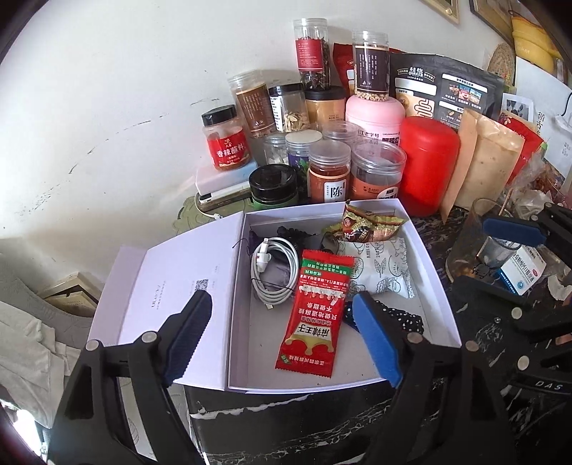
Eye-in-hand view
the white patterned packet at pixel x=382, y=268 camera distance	22.8 cm.
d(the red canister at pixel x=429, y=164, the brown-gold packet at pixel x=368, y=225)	14.1 cm.
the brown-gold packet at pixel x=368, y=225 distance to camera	26.2 cm.
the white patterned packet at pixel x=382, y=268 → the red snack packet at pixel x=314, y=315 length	9.2 cm.
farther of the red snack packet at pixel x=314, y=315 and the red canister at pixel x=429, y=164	The red canister.
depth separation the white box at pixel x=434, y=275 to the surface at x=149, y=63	4.2 cm.
